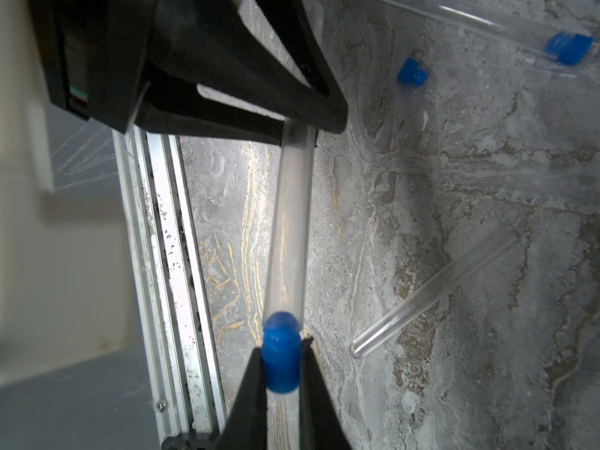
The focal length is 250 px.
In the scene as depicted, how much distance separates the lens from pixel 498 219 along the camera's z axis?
7.81 inches

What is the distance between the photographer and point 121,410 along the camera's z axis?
284 mm

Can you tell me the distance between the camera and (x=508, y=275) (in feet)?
0.645

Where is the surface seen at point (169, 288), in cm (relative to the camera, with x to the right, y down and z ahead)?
(-14.6, 6.6, 27.6)

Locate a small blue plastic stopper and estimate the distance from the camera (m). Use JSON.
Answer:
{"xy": [281, 370], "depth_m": 0.084}

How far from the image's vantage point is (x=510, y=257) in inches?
7.75

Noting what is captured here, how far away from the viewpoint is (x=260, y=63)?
7.7 centimetres

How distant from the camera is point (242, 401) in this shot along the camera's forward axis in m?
0.069

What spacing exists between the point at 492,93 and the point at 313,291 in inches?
8.15

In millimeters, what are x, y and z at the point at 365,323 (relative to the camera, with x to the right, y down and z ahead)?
(56, 79, 222)

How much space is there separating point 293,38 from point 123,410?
0.381 m

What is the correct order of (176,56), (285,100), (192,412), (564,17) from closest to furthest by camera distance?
1. (176,56)
2. (285,100)
3. (564,17)
4. (192,412)

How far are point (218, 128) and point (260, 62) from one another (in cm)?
4.3

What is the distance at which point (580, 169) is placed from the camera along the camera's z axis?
18.7cm

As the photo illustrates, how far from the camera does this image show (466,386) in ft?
0.666

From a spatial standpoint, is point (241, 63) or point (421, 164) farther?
point (421, 164)

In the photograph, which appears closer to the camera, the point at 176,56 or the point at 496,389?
the point at 176,56

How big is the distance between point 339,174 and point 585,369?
215mm
